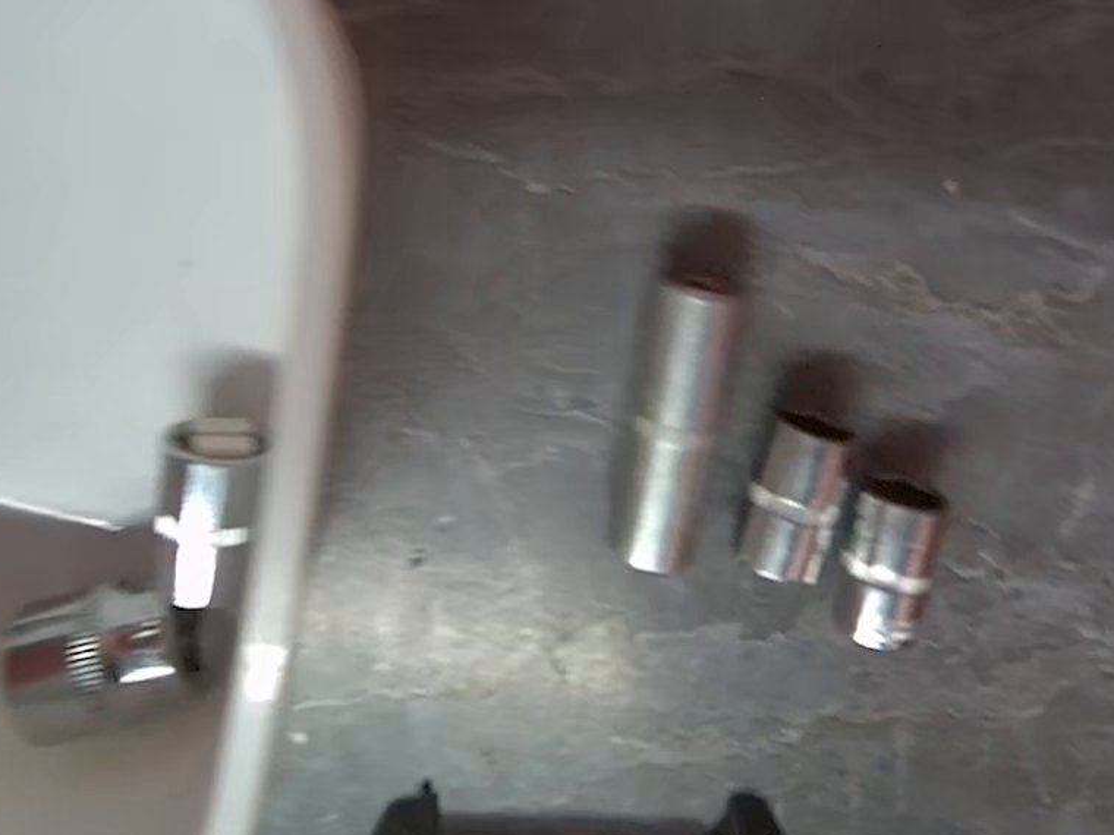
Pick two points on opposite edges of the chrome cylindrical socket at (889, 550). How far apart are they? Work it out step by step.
Real size ≈ 2.8 cm
Opposite edges: (871, 647), (903, 481)
Size in pixels = √((903 − 871)² + (647 − 481)²) = 169 px
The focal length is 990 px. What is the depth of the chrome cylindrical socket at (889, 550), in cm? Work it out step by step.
Distance from the camera = focal length × real size ÷ size in pixels = 990 × 2.8 ÷ 169 = 16.4 cm
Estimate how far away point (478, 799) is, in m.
0.200
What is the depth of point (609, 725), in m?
0.197
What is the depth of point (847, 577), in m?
0.174
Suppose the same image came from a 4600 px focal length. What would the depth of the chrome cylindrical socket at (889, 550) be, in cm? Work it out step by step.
Distance from the camera = focal length × real size ÷ size in pixels = 4600 × 2.8 ÷ 169 = 76.2 cm
